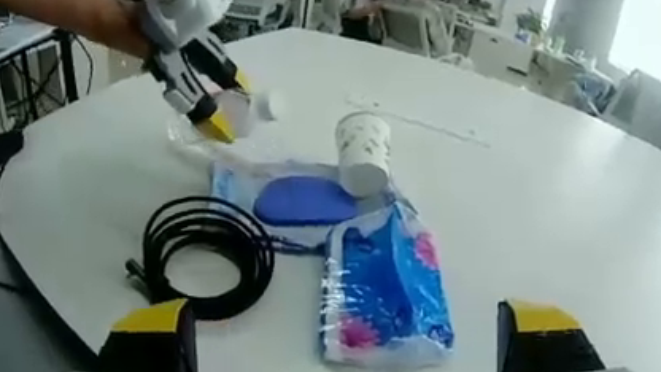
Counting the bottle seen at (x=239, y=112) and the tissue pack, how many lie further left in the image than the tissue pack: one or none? one
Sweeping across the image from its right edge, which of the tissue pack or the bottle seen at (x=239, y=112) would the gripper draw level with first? the tissue pack
